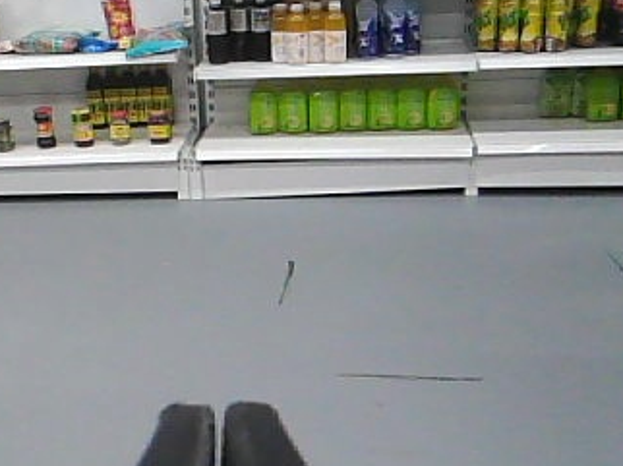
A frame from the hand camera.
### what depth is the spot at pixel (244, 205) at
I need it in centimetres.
307.7 cm

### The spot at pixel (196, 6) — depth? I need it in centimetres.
329.6 cm

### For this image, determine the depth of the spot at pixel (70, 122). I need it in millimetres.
3411 mm

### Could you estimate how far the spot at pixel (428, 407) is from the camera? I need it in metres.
1.922 m

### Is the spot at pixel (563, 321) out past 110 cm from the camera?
Yep

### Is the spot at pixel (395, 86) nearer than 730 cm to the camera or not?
Yep

